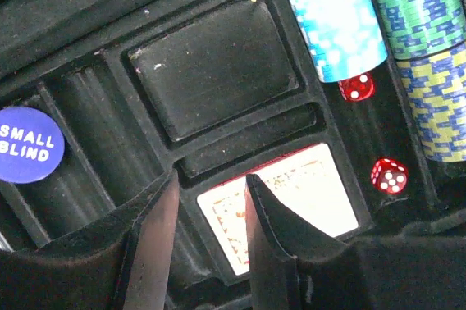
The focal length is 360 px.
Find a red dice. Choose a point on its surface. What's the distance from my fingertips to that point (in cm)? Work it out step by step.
Where the fingertips would meet: at (210, 179), depth: about 14.9 cm
Red dice: at (390, 172), depth: about 23.0 cm
Ahead = object depth - fingertip depth = 23.0 - 14.9 = 8.1 cm
Right of the fingertips: about 11.4 cm
Down from the fingertips: about 0.6 cm
Distance = sqrt(ahead^2 + right^2 + down^2) = sqrt(8.1^2 + 11.4^2 + 0.6^2) = 14.0 cm
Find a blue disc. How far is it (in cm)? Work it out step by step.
Pixel: (20, 142)
Edge pixels: (20, 107), (20, 183)
Size in pixels = 183 - 107 = 76 px
True size: about 4.7 cm
Depth = focal length * true size / size in pixels = 360 * 4.7 / 76 = 22.3 cm
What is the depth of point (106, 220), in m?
0.092
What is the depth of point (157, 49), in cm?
22.3
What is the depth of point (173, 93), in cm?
23.1
